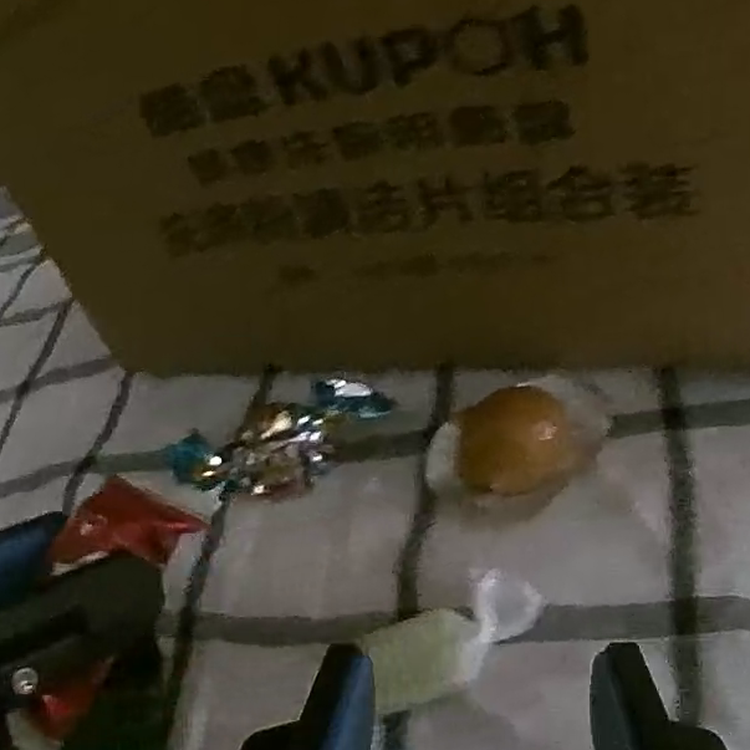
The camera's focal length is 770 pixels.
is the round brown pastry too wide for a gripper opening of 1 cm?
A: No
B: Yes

B

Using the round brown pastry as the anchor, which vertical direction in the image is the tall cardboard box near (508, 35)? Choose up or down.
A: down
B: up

B

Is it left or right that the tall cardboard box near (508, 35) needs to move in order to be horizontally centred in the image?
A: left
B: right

A

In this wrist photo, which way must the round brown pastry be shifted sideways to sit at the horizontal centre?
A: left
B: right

A

